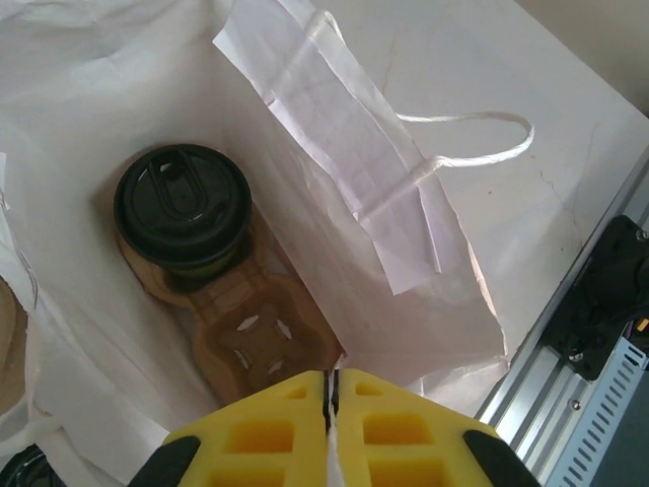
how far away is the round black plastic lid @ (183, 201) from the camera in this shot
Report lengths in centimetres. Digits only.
26.1

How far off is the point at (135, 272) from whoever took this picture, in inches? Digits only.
12.5

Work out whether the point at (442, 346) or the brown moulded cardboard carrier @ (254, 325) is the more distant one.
brown moulded cardboard carrier @ (254, 325)

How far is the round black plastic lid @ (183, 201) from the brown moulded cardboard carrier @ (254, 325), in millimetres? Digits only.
136

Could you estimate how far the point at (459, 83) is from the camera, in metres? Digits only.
0.486

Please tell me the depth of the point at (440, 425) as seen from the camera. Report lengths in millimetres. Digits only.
65

